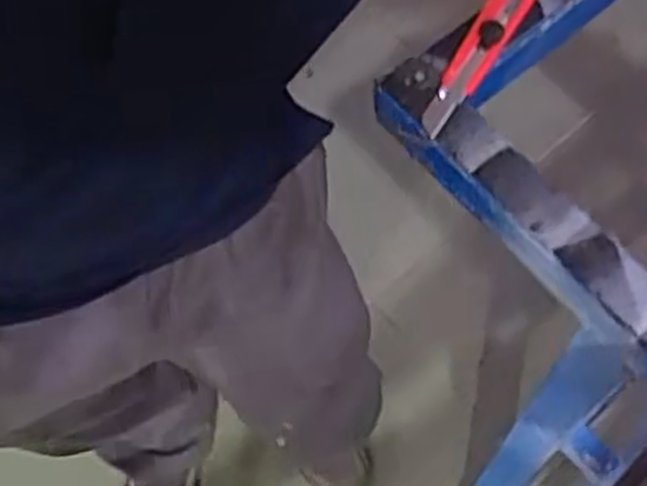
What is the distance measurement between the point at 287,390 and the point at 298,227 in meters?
0.196

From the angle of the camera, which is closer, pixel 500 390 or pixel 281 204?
pixel 281 204

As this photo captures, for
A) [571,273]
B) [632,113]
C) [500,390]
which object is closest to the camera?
[571,273]

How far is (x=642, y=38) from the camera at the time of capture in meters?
1.690

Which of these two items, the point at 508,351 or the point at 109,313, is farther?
the point at 508,351

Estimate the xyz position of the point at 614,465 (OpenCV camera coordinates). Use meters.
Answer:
(0.285, 0.218, 0.848)

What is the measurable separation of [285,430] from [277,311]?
196 millimetres

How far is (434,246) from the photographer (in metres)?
1.549

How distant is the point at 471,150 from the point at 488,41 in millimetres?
97

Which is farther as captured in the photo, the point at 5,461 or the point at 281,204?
the point at 5,461

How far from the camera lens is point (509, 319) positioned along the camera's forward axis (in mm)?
1476

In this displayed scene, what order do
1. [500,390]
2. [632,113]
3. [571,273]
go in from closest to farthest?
[571,273]
[500,390]
[632,113]

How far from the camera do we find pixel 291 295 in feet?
2.305

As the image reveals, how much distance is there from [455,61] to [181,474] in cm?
82.6

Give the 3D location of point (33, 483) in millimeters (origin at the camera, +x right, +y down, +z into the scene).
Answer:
(-459, 383, 1470)

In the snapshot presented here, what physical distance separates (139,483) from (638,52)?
1.201 m

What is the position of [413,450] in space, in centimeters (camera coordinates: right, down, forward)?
(14.5, 33.4, 142.4)

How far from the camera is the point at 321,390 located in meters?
0.823

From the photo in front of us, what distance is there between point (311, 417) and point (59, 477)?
78.5 centimetres

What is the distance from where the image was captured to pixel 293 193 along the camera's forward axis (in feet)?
2.282

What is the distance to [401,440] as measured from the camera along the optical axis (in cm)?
143.5

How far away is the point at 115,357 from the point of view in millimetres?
717

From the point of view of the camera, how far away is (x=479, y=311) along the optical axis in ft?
4.861
